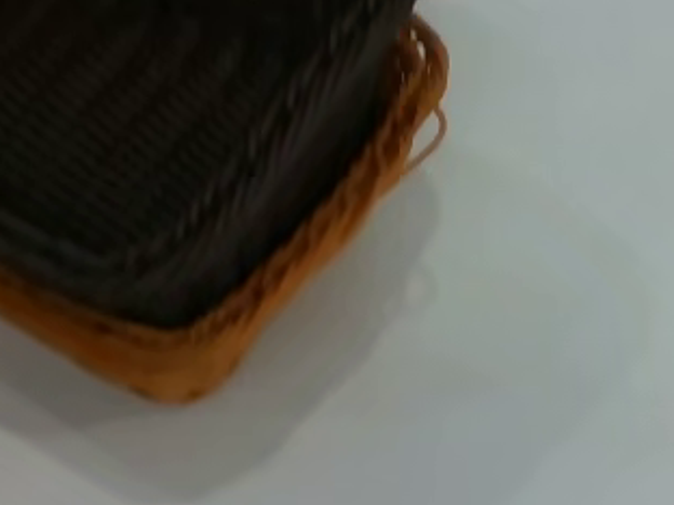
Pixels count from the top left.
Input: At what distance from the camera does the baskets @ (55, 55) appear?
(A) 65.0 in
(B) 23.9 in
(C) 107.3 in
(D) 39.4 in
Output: (B)
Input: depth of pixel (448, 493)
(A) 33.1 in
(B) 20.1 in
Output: (B)
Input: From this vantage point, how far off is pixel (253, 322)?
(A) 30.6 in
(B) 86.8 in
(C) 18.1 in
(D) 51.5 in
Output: (C)
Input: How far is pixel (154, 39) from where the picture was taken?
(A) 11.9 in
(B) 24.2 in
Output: (B)
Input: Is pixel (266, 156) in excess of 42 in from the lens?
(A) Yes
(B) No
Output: (B)
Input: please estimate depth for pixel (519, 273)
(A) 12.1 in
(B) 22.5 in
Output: (B)
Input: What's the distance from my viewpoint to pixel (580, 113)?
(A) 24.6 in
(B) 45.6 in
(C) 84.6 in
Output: (A)
